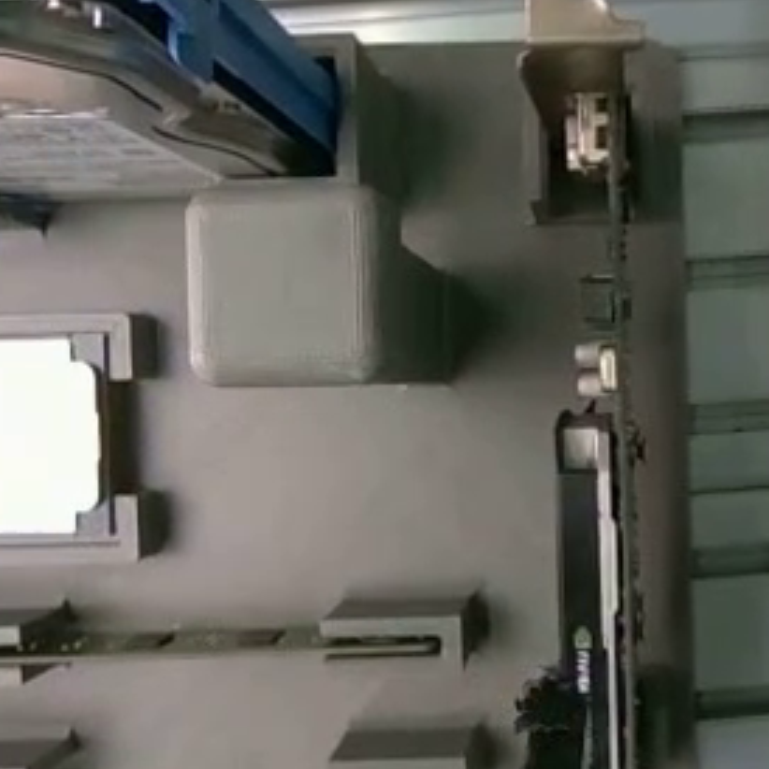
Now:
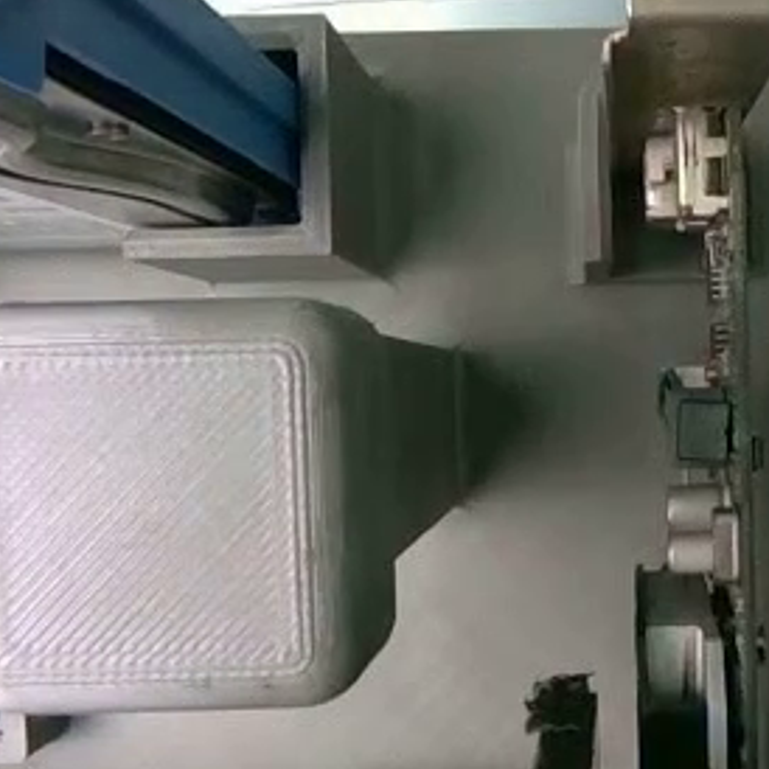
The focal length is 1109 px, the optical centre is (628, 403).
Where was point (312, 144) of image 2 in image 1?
[345, 121]
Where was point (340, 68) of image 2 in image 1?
[363, 70]
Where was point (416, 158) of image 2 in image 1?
[416, 134]
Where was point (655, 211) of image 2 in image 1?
[572, 164]
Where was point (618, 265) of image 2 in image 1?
[555, 208]
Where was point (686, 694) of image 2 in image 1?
[587, 467]
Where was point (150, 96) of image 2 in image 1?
[255, 86]
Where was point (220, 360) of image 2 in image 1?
[319, 208]
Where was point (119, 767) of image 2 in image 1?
[199, 575]
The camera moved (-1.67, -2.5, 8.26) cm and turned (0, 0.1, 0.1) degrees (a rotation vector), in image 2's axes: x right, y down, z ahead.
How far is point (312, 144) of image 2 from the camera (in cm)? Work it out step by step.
Same point in image 1: (345, 121)
Lens distortion: small
Without the rotation = (345, 121) rotated by (0, -0.1, -0.1) degrees = (342, 121)
Parallax in x = 342 - 312 = 30 px
Pixels from centre = 342 - 628 = -286 px
Depth = (focal length * move right - pixels from centre * move ahead) / parallax = (1109 * (-1.67) - (-286) * 8.26) / 30 = (-1852.03 - (-2362.36)) / 30 = 510.33 / 30 = 17.0 cm
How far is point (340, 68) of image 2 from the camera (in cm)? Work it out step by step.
Same point in image 1: (363, 70)
Lens distortion: small
Without the rotation = (363, 70) rotated by (0, -0.1, -0.1) degrees = (360, 70)
Parallax in x = 360 - 340 = 20 px
Pixels from centre = 360 - 628 = -268 px
Depth = (focal length * move right - pixels from centre * move ahead) / parallax = (1109 * (-1.67) - (-268) * 8.26) / 20 = (-1852.03 - (-2213.68)) / 20 = 361.65 / 20 = 18.1 cm
